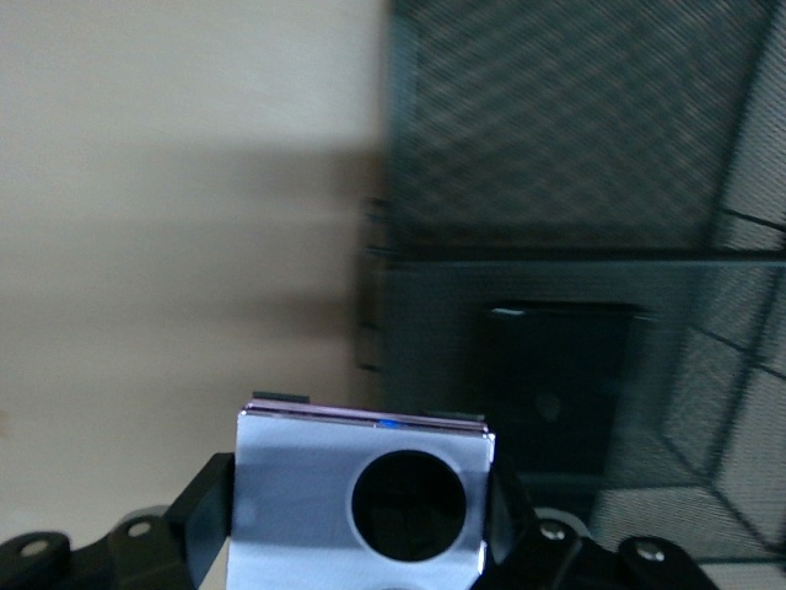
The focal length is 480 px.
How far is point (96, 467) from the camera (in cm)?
36.2
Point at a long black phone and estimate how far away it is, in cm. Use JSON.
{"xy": [560, 381], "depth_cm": 23.0}
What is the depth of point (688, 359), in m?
0.37
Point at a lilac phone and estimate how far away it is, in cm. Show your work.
Location: (366, 502)
Endpoints: (234, 493), (484, 510)
Span in the image = sqrt((484 - 234)^2 + (510 - 493)^2) = 251 px
Physical span ≈ 7.3 cm
Depth = focal length * physical span / span in the image = 480 * 7.3 / 251 = 14.0 cm
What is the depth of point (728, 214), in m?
0.33
